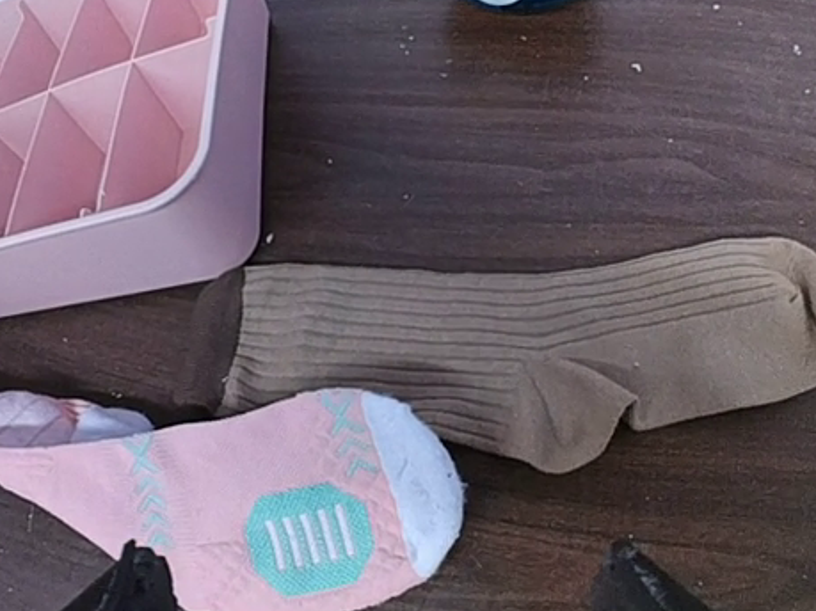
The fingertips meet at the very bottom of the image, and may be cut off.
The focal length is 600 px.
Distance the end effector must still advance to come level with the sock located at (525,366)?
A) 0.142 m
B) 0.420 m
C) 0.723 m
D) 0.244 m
A) 0.142 m
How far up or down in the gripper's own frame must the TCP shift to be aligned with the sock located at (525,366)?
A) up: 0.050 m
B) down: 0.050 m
B) down: 0.050 m
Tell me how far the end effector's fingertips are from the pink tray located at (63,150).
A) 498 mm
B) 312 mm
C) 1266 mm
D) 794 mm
B) 312 mm
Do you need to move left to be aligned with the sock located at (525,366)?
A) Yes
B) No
B) No
